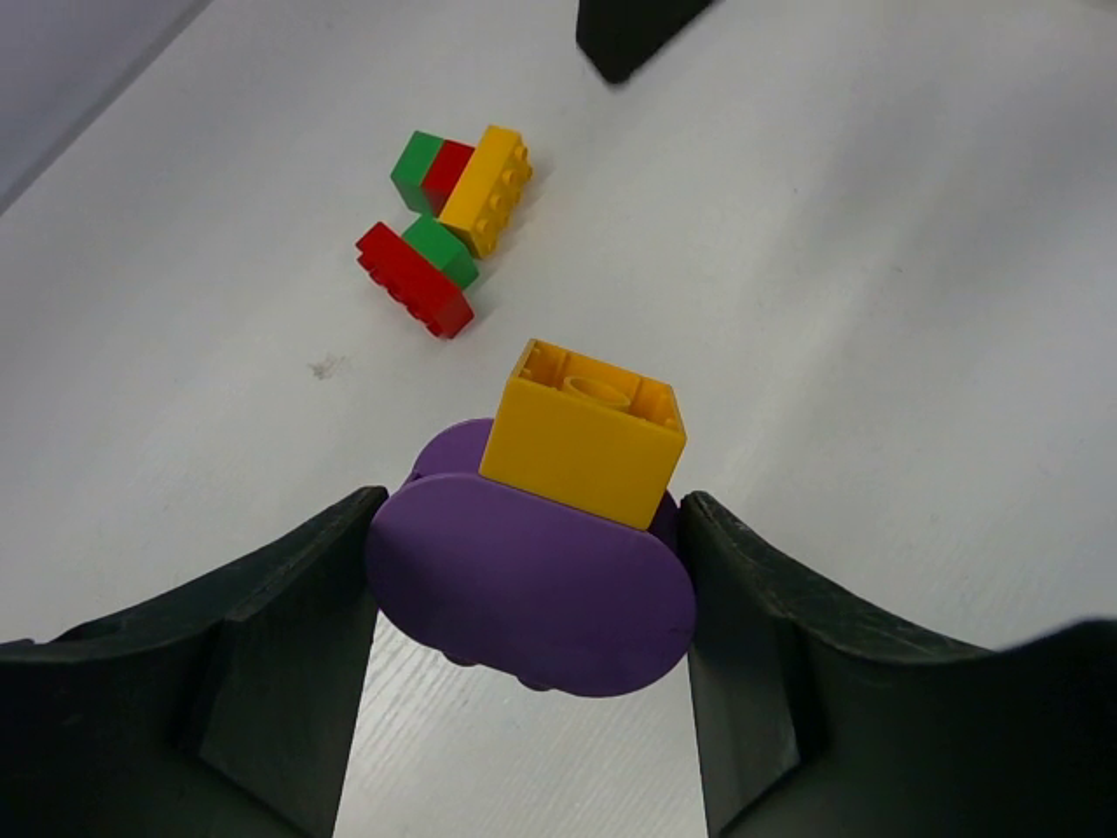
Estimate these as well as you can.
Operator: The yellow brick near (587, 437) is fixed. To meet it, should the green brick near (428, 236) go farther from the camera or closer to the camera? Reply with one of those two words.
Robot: closer
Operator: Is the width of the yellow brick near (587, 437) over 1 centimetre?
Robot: Yes
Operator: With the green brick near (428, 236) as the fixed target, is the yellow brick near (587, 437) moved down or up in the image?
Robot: up
